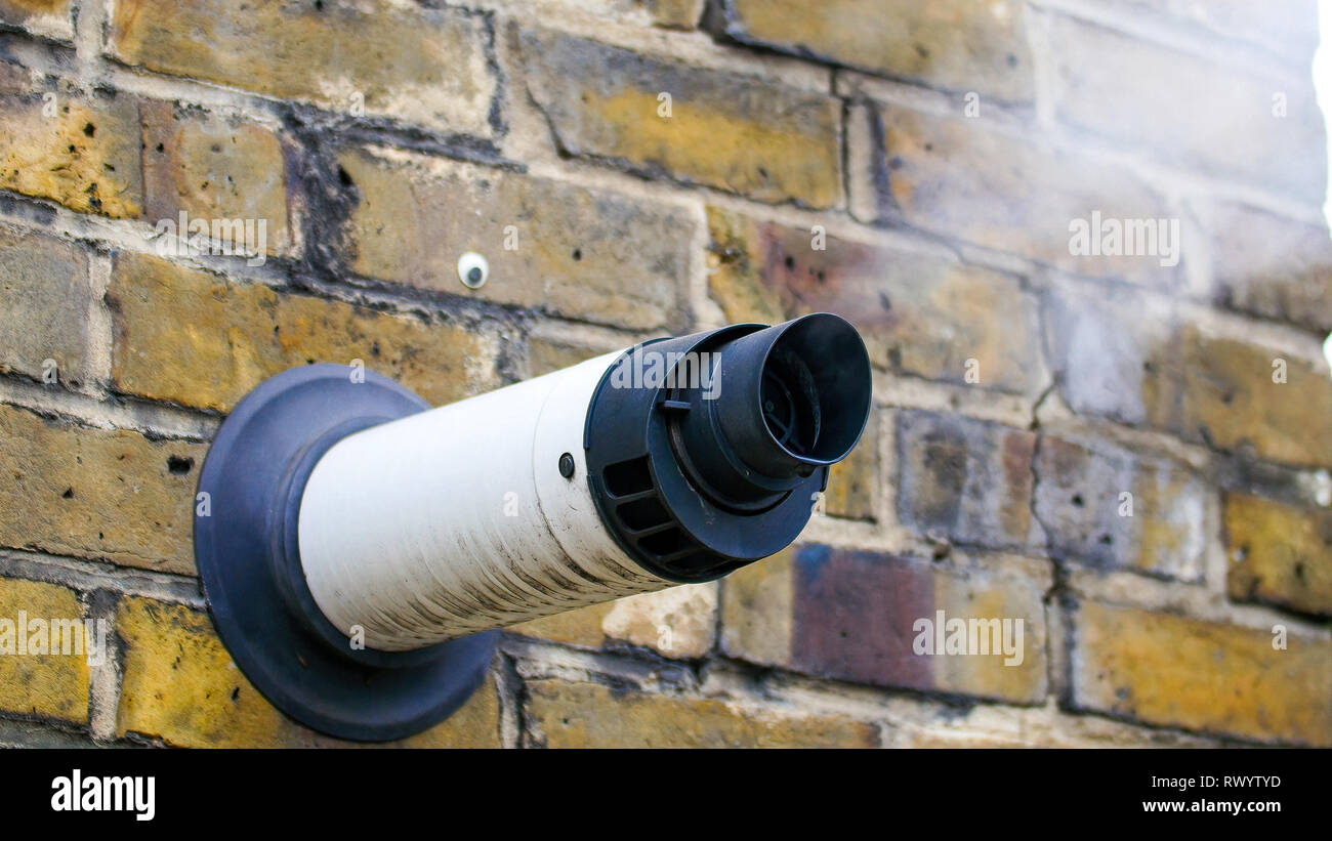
### At what distance from the camera does the spot at 266,708 appear?
1) 0.30 meters
2) 0.60 meters
3) 0.15 meters
4) 1.22 meters
4

### From the camera, how far is the white pipe at pixel 464,517?
1) 1.08 meters
2) 0.69 meters
3) 0.44 meters
1

### Which is closer to where the photo was taken from, the flange seal on wall at pixel 278,579 or the spot at 1292,530?
1) the flange seal on wall at pixel 278,579
2) the spot at 1292,530
1

### does the discolored brick at pixel 269,337 sit further than 0.9 meters away from the lens
1) Yes
2) No
1

### For this image, determine the depth of the spot at 1020,429.
1) 0.88 meters
2) 1.49 meters
2

### What is the distance between the camera and the spot at 205,550?
1) 1.22 meters
2) 1.73 meters
3) 2.45 meters
1

